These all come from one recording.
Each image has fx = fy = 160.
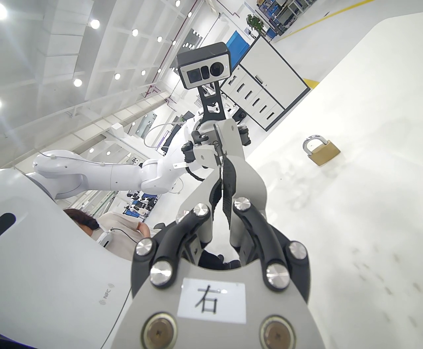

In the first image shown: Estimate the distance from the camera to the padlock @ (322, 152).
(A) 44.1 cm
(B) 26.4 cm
B

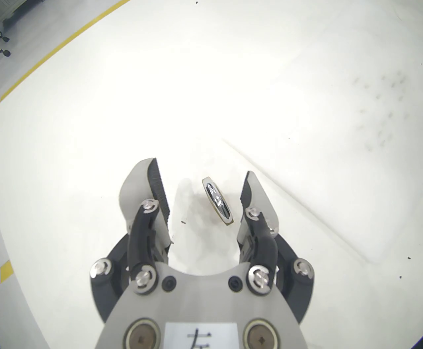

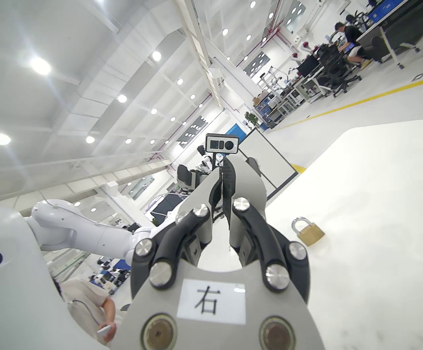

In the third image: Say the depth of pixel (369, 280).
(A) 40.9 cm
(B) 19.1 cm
B

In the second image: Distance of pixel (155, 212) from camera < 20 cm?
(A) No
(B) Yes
B

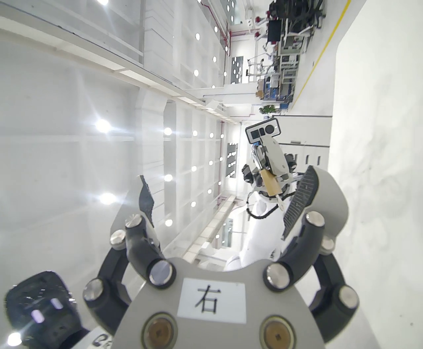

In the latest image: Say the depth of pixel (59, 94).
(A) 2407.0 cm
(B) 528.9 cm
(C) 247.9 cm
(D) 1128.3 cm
C

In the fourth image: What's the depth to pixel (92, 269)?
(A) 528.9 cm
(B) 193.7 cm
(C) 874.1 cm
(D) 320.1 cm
D

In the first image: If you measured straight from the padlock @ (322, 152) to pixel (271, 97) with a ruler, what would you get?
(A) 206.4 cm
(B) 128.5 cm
A

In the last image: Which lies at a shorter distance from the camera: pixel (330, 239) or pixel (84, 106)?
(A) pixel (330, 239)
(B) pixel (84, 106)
A

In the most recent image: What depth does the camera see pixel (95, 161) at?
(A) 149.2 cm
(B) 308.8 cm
B

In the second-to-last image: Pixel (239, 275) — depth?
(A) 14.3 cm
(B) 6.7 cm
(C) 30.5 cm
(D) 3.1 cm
B

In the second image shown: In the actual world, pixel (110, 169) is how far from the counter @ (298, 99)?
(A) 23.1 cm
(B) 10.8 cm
A

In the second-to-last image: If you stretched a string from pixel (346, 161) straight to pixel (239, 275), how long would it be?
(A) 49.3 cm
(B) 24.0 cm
A

